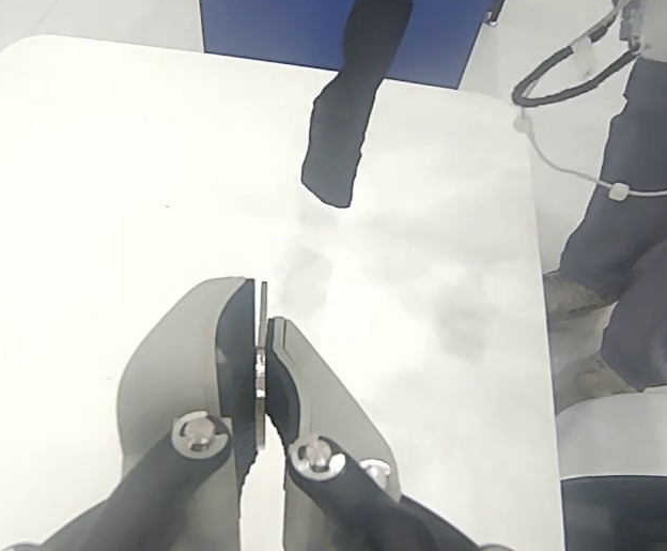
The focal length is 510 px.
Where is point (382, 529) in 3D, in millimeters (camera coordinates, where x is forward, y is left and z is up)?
(76, -8, -39)

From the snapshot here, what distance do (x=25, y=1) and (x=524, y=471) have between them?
205.1 centimetres

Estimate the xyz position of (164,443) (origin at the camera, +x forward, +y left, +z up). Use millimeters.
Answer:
(85, 29, -29)

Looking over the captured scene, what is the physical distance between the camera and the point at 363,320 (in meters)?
0.42

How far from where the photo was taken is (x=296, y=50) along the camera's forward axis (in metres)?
0.79

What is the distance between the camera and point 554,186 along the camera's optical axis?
1520 mm

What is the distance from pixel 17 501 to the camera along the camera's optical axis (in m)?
0.30

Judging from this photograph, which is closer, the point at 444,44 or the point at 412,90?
the point at 412,90

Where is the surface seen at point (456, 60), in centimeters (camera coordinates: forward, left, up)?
(76.6, -17.1, 30.0)

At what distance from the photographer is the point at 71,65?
559 millimetres

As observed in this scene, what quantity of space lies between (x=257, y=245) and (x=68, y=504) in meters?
0.25

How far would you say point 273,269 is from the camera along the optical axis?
441mm

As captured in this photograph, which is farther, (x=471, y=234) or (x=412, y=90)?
(x=412, y=90)

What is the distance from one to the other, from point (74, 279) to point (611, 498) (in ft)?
2.52

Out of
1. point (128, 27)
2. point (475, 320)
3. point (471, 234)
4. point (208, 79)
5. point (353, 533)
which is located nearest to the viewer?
point (353, 533)

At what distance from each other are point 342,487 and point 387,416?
0.30 metres

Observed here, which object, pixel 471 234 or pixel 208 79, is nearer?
pixel 471 234

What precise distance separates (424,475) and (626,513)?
0.58 m

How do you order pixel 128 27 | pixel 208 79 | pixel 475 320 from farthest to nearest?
pixel 128 27
pixel 208 79
pixel 475 320

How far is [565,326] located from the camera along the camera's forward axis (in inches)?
47.09

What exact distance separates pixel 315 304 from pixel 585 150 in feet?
4.73

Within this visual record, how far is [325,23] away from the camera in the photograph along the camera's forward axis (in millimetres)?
748

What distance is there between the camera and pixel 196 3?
1.73m
